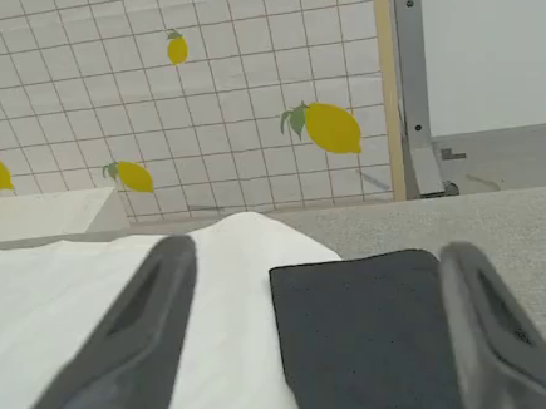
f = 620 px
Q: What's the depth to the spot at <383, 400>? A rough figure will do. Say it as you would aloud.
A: Two hundred seventy-eight millimetres
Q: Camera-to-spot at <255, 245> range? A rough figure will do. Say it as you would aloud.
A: Four hundred one millimetres
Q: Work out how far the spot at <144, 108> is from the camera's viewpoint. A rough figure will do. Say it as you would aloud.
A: Nine hundred fifty-three millimetres
